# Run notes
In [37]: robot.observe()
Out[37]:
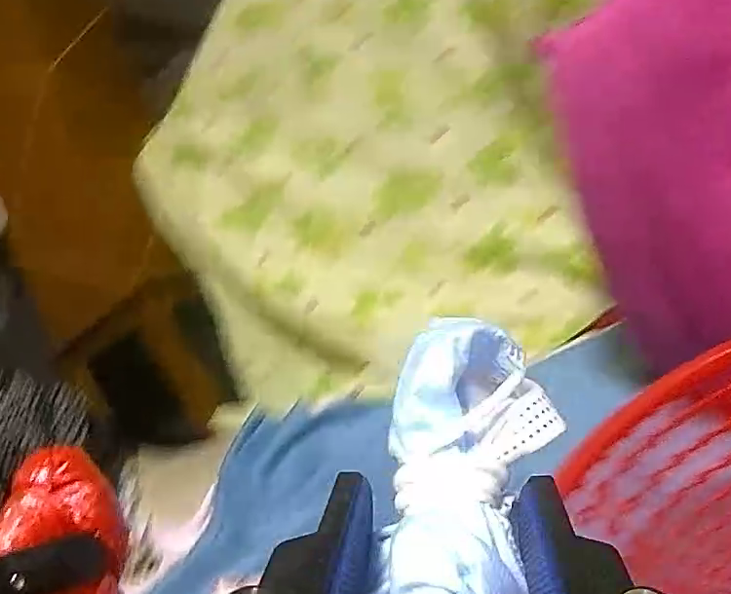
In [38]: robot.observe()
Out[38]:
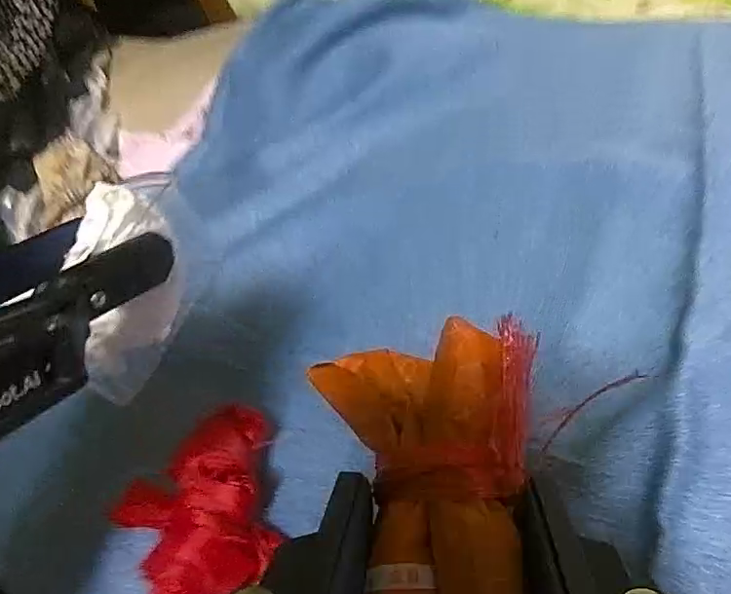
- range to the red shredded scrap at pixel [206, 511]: 21.5 cm.
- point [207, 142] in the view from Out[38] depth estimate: 61.3 cm.
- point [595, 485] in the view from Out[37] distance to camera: 23.2 cm.
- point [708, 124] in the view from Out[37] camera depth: 30.7 cm.
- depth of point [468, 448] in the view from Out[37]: 12.1 cm.
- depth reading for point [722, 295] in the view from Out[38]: 22.0 cm.
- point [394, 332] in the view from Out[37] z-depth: 107.7 cm.
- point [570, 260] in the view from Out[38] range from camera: 28.2 cm.
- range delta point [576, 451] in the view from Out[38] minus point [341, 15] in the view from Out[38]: -36.4 cm.
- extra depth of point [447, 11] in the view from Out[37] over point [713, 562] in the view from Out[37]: 84.2 cm.
